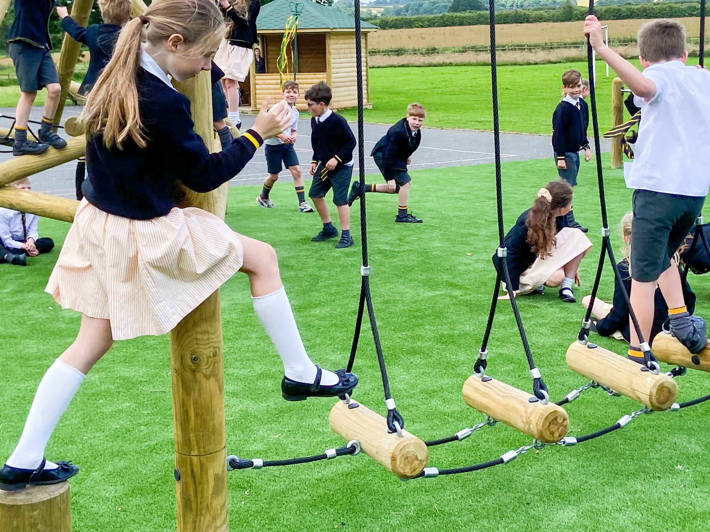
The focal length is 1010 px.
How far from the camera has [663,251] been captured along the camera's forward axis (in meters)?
4.60

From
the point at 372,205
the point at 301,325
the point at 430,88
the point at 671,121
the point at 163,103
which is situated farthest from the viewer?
the point at 430,88

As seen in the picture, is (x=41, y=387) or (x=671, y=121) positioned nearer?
(x=41, y=387)

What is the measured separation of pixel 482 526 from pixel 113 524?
1.45m

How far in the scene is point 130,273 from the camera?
328cm

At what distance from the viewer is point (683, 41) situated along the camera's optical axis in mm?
4538

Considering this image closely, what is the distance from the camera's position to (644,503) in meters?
4.09

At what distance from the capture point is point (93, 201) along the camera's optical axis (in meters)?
3.34

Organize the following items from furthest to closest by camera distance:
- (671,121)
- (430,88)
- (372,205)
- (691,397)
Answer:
(430,88), (372,205), (691,397), (671,121)

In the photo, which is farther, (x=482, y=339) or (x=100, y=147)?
(x=482, y=339)

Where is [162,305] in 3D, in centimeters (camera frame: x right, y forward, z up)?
(-62, 330, -13)

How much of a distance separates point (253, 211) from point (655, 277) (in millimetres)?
8369

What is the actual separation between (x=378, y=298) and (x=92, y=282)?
4515 mm

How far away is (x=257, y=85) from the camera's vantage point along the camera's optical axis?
96.8ft

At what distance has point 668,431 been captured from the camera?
489 centimetres

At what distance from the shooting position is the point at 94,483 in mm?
4485

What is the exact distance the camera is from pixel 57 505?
10.9 ft

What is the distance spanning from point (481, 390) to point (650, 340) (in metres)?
1.07

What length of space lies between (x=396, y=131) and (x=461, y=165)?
6741 millimetres

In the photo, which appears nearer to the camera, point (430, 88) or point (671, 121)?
point (671, 121)

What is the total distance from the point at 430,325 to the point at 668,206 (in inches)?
102

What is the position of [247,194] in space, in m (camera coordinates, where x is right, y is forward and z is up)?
(-1.51, 14.23, 1.02)

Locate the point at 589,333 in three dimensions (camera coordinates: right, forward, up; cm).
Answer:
(150, 640, -43)
